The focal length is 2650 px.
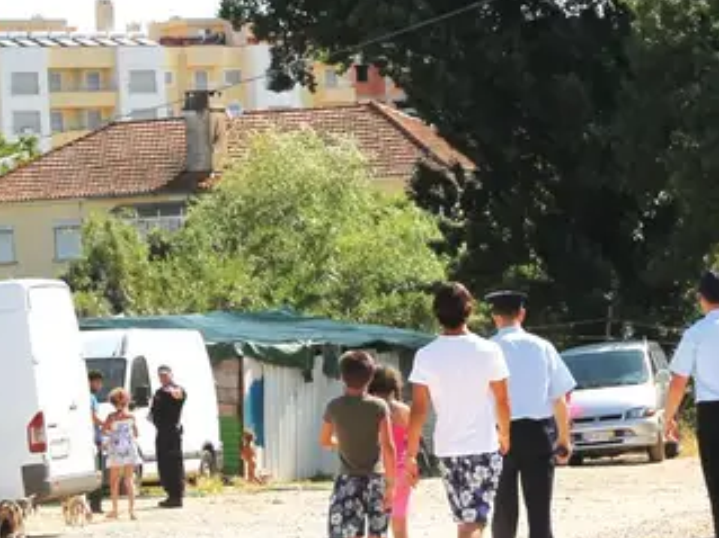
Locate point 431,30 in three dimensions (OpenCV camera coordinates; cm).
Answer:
(124, -409, 4533)

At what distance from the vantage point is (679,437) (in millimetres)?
40332

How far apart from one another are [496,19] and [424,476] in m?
10.9

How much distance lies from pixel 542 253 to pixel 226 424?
9327 millimetres

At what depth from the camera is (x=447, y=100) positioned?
4526 centimetres

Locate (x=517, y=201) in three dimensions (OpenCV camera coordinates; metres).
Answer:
(2.77, -1.19, 46.47)

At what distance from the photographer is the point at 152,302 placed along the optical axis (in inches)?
2262

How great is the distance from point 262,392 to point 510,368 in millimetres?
24250

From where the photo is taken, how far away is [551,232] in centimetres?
4635

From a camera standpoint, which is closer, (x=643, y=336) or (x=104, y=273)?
(x=643, y=336)

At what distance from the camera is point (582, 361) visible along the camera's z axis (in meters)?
38.4

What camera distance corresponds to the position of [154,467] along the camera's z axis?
117ft

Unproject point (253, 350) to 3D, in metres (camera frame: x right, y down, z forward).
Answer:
(-1.54, 1.18, 38.63)

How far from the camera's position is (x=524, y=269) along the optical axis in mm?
46650

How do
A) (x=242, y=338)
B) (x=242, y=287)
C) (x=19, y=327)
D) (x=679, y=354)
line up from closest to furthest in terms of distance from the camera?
(x=679, y=354), (x=19, y=327), (x=242, y=338), (x=242, y=287)

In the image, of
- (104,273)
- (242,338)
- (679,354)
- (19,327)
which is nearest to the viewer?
(679,354)

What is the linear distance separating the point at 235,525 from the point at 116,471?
3424 mm

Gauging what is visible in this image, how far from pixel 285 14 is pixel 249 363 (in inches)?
425

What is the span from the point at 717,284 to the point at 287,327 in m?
26.3

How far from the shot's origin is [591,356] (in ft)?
126

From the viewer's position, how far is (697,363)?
49.8 ft

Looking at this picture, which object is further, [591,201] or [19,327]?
[591,201]

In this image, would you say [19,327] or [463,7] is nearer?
[19,327]
